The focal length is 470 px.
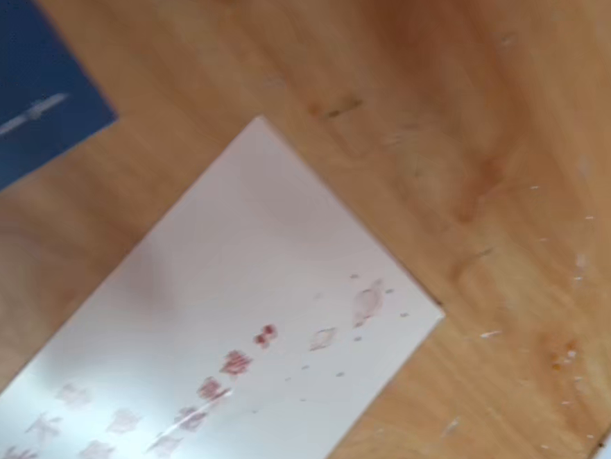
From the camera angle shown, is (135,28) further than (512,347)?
No

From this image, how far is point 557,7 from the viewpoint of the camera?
0.156 metres

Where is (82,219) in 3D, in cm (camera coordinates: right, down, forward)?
(-5.5, -0.2, 13.0)

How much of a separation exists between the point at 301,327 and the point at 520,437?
12.0 cm

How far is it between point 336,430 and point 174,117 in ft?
0.358

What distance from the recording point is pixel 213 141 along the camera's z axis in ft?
0.440

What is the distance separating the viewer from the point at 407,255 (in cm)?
15.8

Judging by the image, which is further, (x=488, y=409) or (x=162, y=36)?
(x=488, y=409)

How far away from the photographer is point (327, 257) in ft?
0.493

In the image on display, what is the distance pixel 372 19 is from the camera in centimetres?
13.9

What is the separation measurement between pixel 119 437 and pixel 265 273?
0.060 metres

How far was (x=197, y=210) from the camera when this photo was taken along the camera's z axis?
0.137 metres

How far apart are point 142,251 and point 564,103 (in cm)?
15.3

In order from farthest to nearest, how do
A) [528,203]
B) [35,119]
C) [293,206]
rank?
[528,203] → [293,206] → [35,119]

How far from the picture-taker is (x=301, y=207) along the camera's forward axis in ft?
0.475

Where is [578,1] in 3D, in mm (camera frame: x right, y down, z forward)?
(99, -77, 158)

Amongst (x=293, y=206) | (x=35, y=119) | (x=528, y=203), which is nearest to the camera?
(x=35, y=119)

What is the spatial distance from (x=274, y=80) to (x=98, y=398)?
0.096 metres

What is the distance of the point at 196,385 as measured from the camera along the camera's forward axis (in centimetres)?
14.6

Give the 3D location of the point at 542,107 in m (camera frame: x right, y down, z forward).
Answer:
(0.088, -0.042, 0.163)

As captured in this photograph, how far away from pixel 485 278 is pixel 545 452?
0.315 feet

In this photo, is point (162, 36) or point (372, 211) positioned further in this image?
point (372, 211)

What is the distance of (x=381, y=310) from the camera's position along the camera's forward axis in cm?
15.9
